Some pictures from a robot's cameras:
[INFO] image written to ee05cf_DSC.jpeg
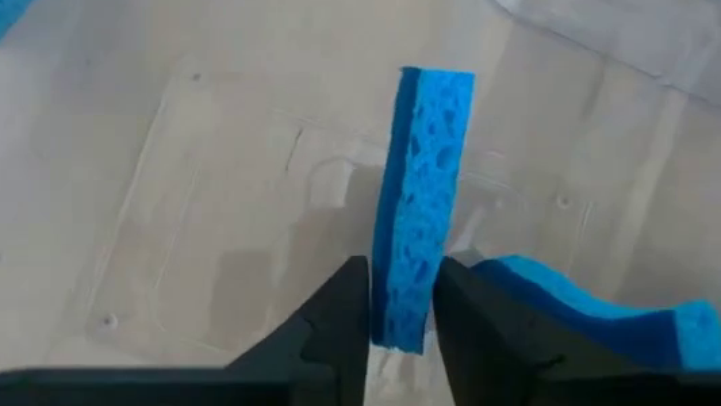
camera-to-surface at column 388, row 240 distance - 9.0 centimeters
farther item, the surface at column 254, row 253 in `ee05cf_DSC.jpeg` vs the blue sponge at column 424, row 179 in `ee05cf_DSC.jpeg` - the surface at column 254, row 253 in `ee05cf_DSC.jpeg`
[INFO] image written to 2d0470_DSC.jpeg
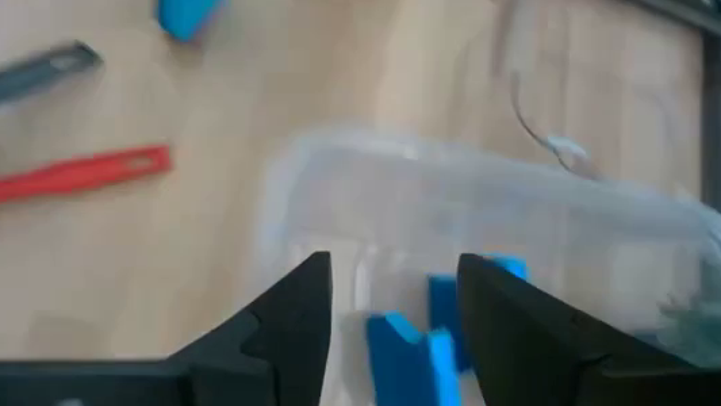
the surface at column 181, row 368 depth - 3.5 centimeters
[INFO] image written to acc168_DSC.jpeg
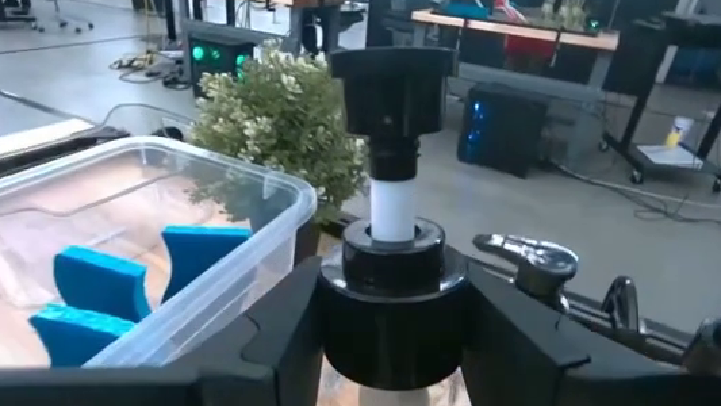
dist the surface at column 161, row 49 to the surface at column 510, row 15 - 306.3 centimeters
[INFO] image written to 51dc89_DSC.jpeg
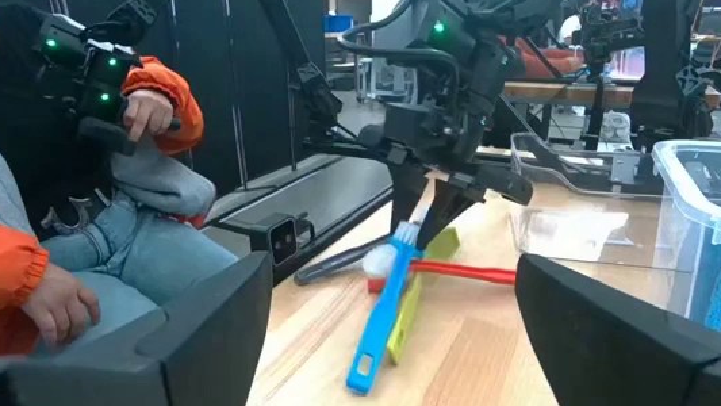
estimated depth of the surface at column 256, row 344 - 9.4 centimeters
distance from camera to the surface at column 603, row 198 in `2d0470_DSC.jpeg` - 22.5 centimeters
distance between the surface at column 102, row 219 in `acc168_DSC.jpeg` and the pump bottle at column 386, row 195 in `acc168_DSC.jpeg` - 35.6 centimeters
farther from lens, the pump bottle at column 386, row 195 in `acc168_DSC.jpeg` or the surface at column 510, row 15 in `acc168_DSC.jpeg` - the surface at column 510, row 15 in `acc168_DSC.jpeg`
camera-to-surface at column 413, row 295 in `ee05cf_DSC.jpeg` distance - 9.0 centimeters
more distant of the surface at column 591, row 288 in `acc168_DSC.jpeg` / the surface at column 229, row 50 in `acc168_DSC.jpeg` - the surface at column 229, row 50 in `acc168_DSC.jpeg`
